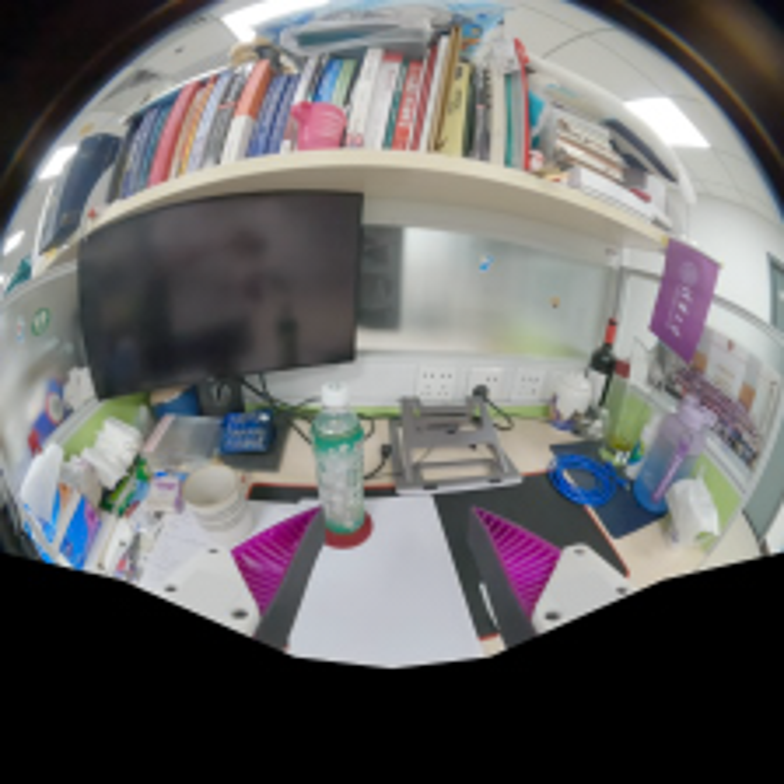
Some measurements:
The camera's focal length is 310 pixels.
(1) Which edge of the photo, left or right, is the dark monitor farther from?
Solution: right
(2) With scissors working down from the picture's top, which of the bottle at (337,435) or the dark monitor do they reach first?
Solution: the dark monitor
